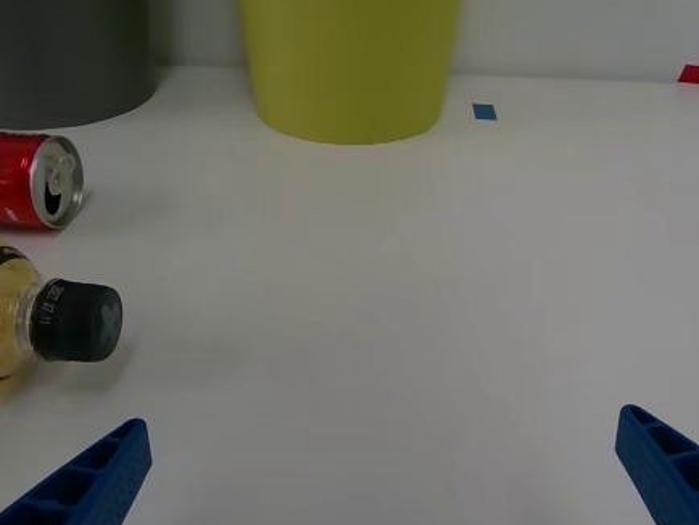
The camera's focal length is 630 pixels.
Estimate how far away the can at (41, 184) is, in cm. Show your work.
Actual size: about 5.0 cm
Edges: (41, 136), (41, 227)
Apparent size = 227 - 136 = 91 px
Depth = focal length * actual size / apparent size = 630 * 5.0 / 91 = 34.6 cm
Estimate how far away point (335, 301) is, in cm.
32.0
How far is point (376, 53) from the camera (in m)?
0.446
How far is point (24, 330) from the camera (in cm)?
23.6
